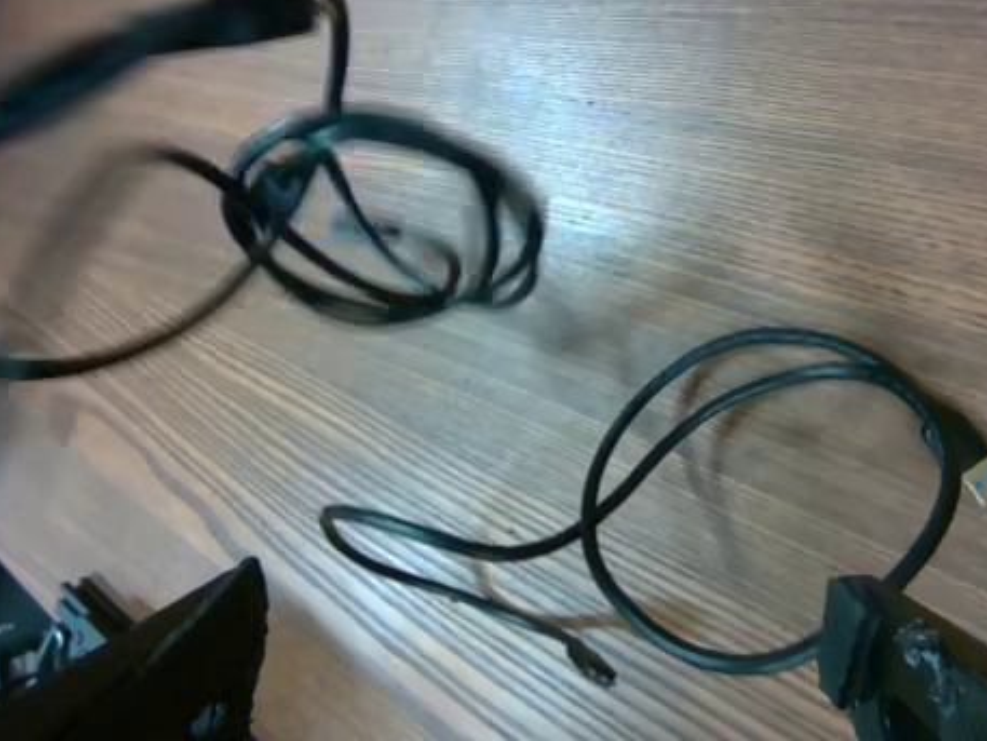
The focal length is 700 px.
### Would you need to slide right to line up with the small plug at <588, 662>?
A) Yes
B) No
A) Yes

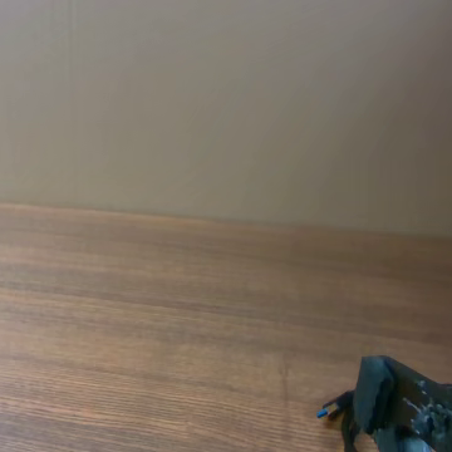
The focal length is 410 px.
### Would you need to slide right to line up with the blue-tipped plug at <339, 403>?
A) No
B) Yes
B) Yes

